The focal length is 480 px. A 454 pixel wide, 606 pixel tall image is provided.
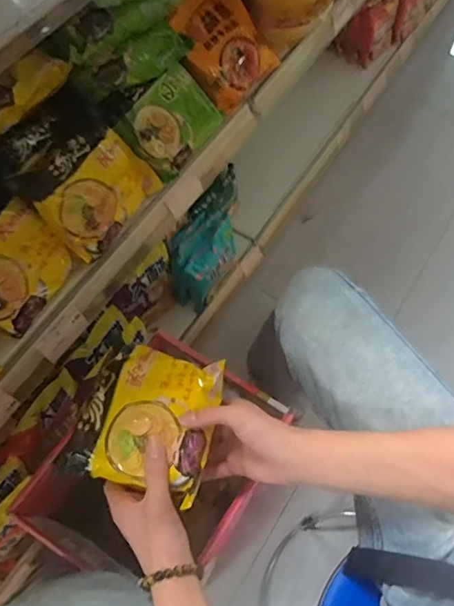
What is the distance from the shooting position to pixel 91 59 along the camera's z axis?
60.1cm

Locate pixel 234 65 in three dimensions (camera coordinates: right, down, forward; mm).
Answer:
(12, -353, 744)

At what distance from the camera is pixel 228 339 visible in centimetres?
129.2

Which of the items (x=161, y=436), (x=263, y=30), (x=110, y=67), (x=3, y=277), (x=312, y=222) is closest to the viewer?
(x=161, y=436)

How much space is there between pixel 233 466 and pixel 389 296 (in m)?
1.016

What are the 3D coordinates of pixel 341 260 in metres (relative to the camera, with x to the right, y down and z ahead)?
(0.326, -0.119, 1.368)

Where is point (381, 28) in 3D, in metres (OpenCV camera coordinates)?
(0.445, -0.786, 1.414)

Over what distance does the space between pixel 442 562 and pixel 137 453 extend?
302 mm

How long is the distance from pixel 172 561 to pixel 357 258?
1087 mm

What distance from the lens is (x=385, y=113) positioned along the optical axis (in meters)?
1.470

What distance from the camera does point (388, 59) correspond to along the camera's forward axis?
1482 millimetres

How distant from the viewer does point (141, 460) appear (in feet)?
1.521

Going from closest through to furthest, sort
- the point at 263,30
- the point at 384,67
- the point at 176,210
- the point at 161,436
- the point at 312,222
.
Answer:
1. the point at 161,436
2. the point at 263,30
3. the point at 176,210
4. the point at 312,222
5. the point at 384,67

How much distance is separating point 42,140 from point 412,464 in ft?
1.809

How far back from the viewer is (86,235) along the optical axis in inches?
23.72

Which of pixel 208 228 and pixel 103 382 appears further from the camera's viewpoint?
pixel 208 228

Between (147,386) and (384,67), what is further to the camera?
(384,67)

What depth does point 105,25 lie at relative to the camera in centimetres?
59.2

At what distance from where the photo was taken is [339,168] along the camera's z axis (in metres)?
1.402

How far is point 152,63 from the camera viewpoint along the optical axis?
653mm

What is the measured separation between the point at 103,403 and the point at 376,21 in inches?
54.69

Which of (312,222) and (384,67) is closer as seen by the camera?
(312,222)

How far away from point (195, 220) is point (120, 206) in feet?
1.223
